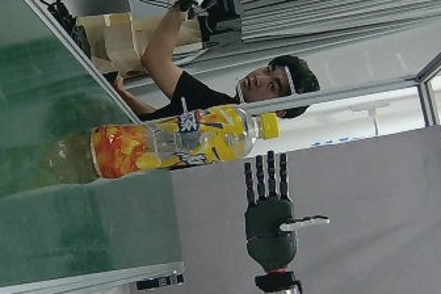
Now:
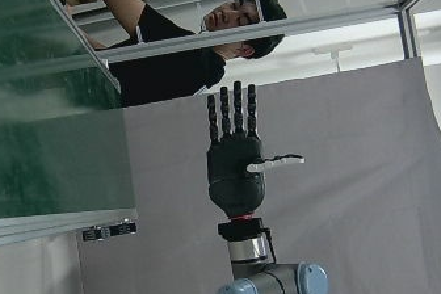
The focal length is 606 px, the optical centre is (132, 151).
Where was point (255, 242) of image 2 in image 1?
[288, 293]
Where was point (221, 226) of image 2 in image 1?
[257, 278]
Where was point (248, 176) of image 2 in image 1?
[281, 234]
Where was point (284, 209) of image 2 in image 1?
[316, 263]
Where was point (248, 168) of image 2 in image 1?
[281, 227]
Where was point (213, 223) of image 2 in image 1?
[251, 276]
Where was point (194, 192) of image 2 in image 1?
[235, 247]
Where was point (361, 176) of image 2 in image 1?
[388, 233]
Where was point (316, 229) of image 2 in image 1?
[348, 281]
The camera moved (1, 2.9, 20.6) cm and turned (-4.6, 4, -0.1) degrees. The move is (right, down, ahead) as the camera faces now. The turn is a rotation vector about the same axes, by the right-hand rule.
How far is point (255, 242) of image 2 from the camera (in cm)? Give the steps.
Match in image 1: (288, 293)
Lens distortion: small
Without the rotation = (288, 293) rotated by (4.6, -4, 0.1) degrees = (241, 241)
Disparity in x = 241 - 255 = -14 px
Pixels from centre = 241 - 132 = 109 px
Depth = (focal length * move right - pixels from centre * move ahead) / disparity = (606 * 1 - 109 * 20.6) / (-14) = (606 - 2245.4) / (-14) = -1639.4 / (-14) = 117.1 cm
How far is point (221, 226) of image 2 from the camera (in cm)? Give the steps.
Match in image 1: (257, 278)
Lens distortion: small
Without the rotation = (257, 278) rotated by (4.6, -4, 0.1) degrees = (212, 227)
Disparity in x = 212 - 221 = -9 px, too small to triangulate
Depth ~ 119.9 cm
